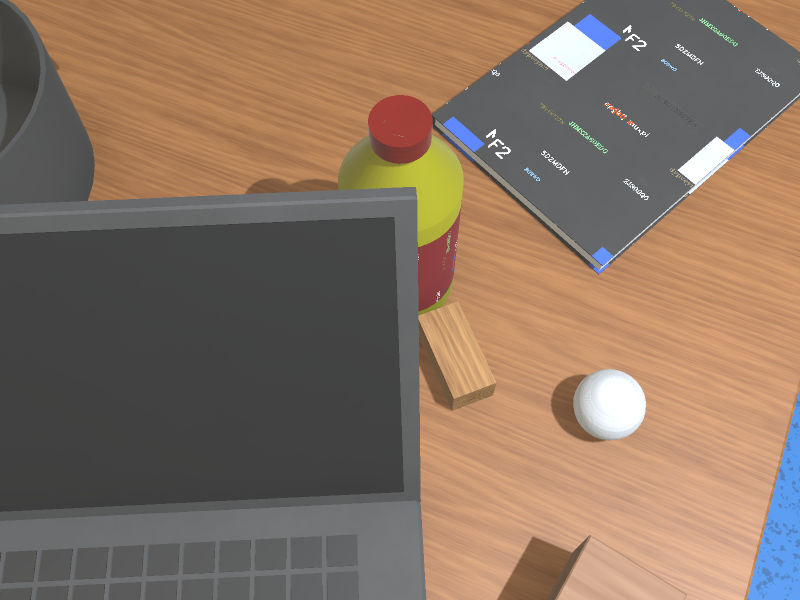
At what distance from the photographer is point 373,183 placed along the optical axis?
422mm

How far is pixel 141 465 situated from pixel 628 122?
14.85 inches

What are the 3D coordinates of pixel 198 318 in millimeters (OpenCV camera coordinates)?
(-87, 8, 373)

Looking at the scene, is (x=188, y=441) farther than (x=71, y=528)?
No

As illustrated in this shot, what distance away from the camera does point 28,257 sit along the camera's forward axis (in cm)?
34.6

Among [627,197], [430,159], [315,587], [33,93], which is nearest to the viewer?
[430,159]

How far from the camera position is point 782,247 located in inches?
21.81

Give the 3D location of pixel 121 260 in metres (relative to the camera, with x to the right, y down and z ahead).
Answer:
(-0.112, -0.016, 0.349)

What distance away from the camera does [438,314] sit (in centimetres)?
51.1

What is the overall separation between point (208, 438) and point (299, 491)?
6.3cm

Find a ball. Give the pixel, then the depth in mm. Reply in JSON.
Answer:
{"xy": [609, 404], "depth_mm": 469}

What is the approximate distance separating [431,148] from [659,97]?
244mm

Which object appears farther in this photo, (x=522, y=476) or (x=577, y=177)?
(x=577, y=177)

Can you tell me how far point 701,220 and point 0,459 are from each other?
17.18 inches

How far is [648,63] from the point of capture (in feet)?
1.98

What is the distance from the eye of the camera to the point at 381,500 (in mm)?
472

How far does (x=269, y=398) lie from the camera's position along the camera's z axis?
0.41m

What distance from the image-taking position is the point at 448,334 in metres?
0.51
